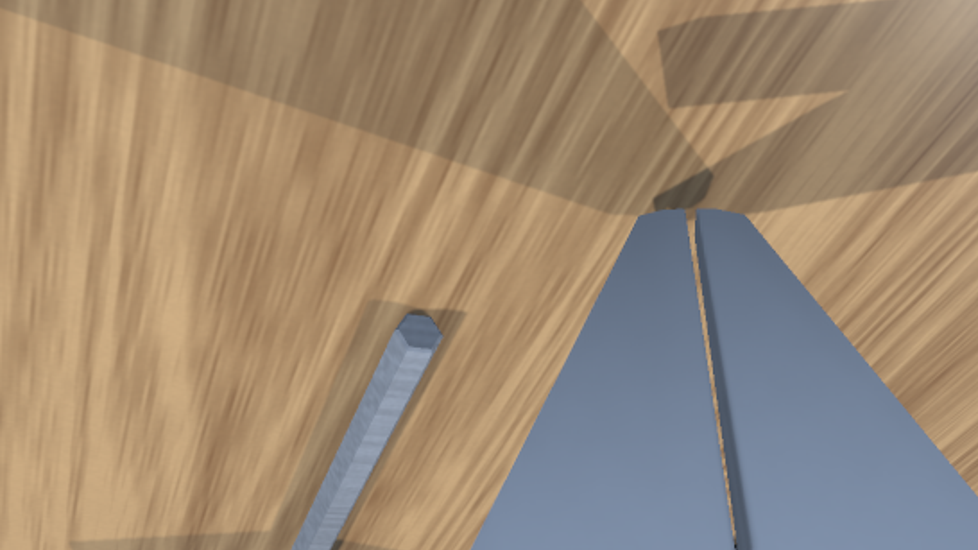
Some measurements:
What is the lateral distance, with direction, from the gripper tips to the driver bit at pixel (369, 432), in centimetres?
3.5 centimetres left, more or less.
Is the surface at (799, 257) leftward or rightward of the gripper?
It's right for the surface at (799, 257).
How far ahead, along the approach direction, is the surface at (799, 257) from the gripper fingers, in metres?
Still 0.006 metres.
